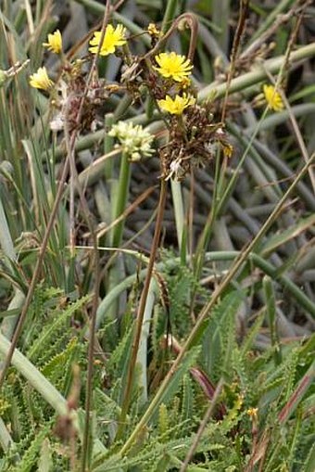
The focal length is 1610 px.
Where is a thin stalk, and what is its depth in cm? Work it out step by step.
Position in the image: (143, 310)
Edge pixels: (119, 438), (165, 182)
Size in the image = sqrt((165 - 119)**2 + (438 - 182)**2) = 260 px
Actual size ~ 14.9 cm
Distance = focal length * actual size / size in the image = 1610 * 14.9 / 260 = 92.3 cm
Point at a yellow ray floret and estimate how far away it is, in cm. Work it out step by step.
Position in the image: (173, 66)
Edge pixels: (155, 58), (191, 71)
Size in the image = sqrt((191 - 155)**2 + (71 - 58)**2) = 38 px
Actual size ~ 2.1 cm
Distance = focal length * actual size / size in the image = 1610 * 2.1 / 38 = 89.0 cm
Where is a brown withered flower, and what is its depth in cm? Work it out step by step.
Position in the image: (192, 142)
Edge pixels: (163, 178), (212, 115)
Size in the image = sqrt((212 - 163)**2 + (178 - 115)**2) = 80 px
Actual size ~ 4.3 cm
Distance = focal length * actual size / size in the image = 1610 * 4.3 / 80 = 86.5 cm
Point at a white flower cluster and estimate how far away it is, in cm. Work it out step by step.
Position in the image: (132, 139)
Edge pixels: (114, 124), (150, 155)
Size in the image = sqrt((150 - 114)**2 + (155 - 124)**2) = 48 px
Actual size ~ 2.8 cm
Distance = focal length * actual size / size in the image = 1610 * 2.8 / 48 = 93.9 cm
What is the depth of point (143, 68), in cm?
88.7
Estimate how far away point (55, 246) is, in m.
1.10
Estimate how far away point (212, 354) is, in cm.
113.8
